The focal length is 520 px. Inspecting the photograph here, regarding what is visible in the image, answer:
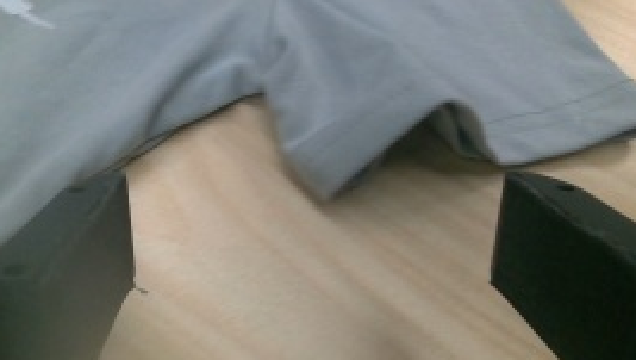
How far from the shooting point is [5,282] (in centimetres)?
6.0

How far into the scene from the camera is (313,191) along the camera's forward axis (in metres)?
0.16

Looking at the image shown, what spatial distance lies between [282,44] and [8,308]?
5.53 inches

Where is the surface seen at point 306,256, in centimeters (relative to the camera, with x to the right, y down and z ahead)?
(-0.4, 2.1, 14.5)

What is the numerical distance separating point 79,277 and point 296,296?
0.07 metres

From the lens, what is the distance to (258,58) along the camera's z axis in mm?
179

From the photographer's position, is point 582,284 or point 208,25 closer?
point 582,284

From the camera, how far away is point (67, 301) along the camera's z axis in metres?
0.07

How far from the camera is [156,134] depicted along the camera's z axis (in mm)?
154

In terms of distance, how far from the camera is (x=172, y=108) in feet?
0.51

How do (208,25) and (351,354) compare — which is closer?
(351,354)

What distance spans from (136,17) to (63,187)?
0.07 meters

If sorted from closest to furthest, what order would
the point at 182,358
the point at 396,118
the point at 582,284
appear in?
the point at 582,284 < the point at 182,358 < the point at 396,118

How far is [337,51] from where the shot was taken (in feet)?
0.60

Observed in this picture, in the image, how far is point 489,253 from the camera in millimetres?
154

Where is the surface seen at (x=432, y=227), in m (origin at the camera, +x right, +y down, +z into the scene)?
(0.033, 0.014, 0.156)

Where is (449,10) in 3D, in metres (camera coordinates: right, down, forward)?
(0.050, -0.066, 0.205)

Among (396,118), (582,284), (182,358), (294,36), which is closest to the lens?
(582,284)

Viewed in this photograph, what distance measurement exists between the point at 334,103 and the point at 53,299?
0.385 feet

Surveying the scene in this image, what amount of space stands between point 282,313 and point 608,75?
0.15 metres

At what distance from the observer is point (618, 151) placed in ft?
0.59

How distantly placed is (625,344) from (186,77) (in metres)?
0.13

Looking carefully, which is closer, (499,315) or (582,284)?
(582,284)
